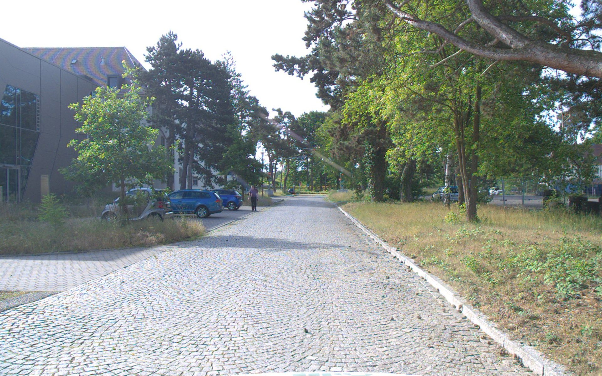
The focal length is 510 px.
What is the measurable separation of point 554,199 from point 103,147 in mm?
17227

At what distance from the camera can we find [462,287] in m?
7.37

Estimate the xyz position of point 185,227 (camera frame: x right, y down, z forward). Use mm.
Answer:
(-3993, 1336, 16783)

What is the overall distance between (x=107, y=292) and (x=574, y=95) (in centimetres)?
1291

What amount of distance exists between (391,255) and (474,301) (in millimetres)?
5486

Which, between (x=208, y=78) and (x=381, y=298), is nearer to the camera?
(x=381, y=298)

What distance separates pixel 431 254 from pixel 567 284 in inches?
170

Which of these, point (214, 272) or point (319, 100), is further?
point (319, 100)

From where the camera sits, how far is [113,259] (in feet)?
37.1

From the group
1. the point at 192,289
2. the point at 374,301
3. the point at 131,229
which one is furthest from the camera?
the point at 131,229

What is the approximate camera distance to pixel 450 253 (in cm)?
1021

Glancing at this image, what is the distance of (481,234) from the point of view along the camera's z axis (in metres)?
12.7

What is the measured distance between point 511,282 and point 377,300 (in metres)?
1.85

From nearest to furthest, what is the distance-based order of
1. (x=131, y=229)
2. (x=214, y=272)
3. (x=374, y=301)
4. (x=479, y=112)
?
(x=374, y=301), (x=214, y=272), (x=131, y=229), (x=479, y=112)

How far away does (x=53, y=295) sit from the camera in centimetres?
747

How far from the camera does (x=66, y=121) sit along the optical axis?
38987 mm

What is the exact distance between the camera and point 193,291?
7558 millimetres

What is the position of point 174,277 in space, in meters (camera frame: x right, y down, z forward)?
(-2.29, 1.54, 8.84)

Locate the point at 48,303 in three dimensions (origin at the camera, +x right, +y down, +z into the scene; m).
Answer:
(-3.44, 1.51, 6.77)

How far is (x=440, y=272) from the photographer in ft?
28.6

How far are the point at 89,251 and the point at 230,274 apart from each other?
545cm

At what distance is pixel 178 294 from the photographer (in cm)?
736

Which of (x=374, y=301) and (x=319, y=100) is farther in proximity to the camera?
(x=319, y=100)
